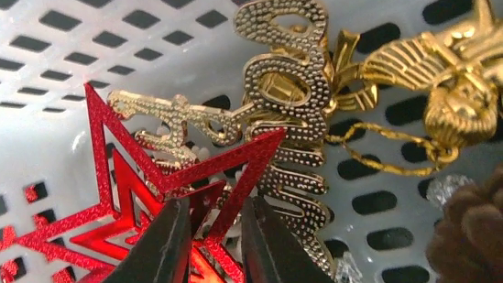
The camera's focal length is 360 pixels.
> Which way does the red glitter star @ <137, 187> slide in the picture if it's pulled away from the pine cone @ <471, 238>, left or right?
Left.
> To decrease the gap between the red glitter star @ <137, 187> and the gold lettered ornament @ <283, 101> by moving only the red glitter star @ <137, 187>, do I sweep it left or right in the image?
Right.
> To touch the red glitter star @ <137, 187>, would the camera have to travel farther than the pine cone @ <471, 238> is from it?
Yes.
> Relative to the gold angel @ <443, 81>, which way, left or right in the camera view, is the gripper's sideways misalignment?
Left.
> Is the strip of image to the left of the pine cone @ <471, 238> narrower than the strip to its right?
No.
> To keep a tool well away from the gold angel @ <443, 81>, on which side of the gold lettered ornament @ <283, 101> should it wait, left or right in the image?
Left.
